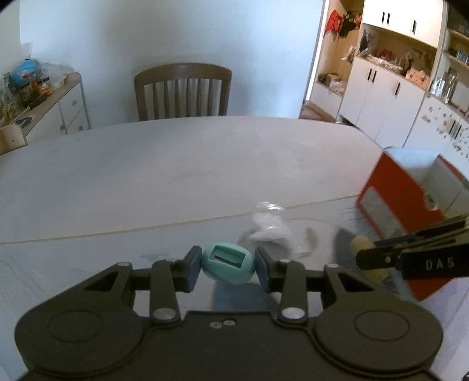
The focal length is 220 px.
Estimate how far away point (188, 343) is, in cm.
4.7
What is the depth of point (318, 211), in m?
0.308
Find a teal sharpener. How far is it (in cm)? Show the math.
Location: (225, 262)
Endpoints: (224, 282), (232, 244)
Apparent size = √((232 − 224)² + (282 − 244)²) = 39 px
True size ≈ 2.6 cm
Depth = focal length × true size / apparent size = 220 × 2.6 / 39 = 14.7 cm
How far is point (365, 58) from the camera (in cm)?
171.7
